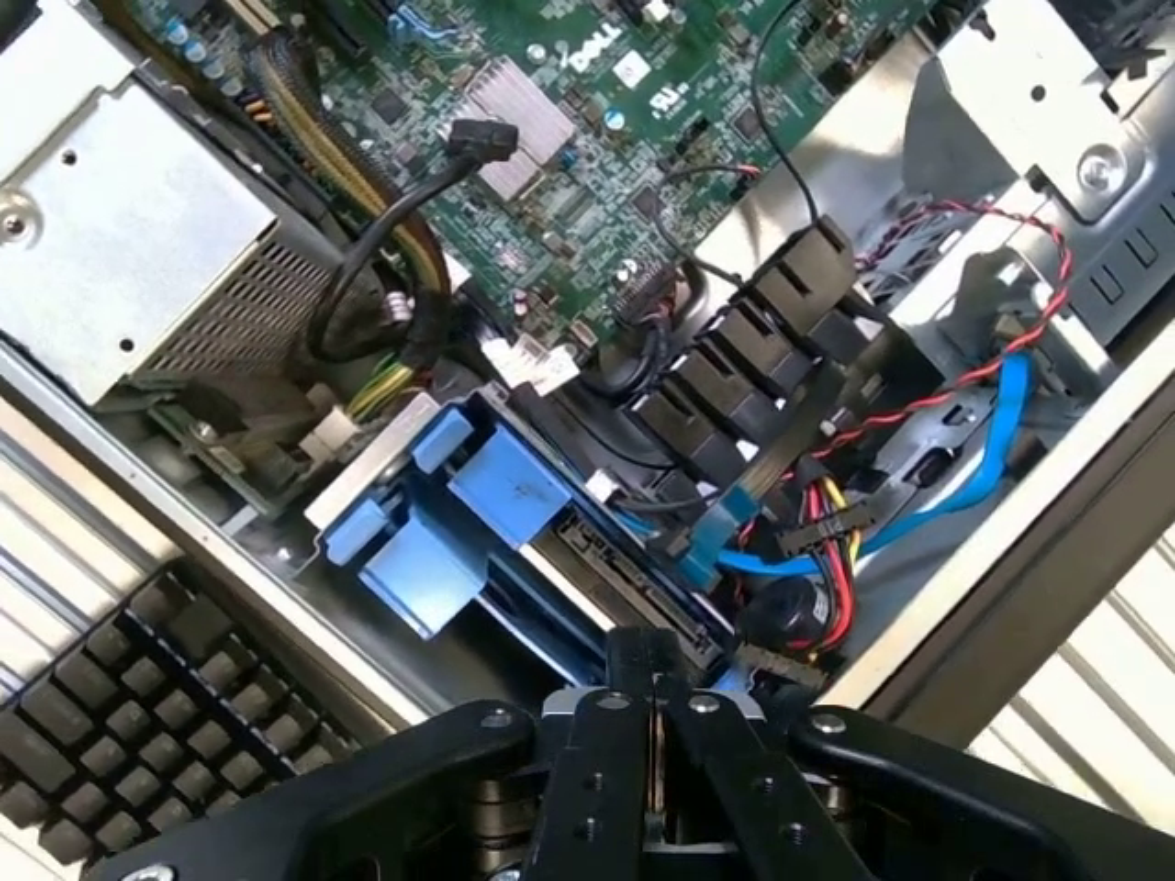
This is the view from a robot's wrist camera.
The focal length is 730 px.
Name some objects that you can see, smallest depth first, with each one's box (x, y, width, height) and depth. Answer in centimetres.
1. black cable connector: [777, 503, 99, 57]; 16.0 cm
2. silver heat sink: [0, 0, 341, 406]; 16.6 cm
3. black cable connector: [734, 644, 96, 46]; 19.1 cm
4. black cable connector: [446, 117, 74, 46]; 25.8 cm
5. silver heat sink: [455, 57, 120, 145]; 30.2 cm
6. black keyboard: [0, 571, 358, 293]; 30.5 cm
7. green motherboard: [303, 0, 631, 345]; 32.0 cm

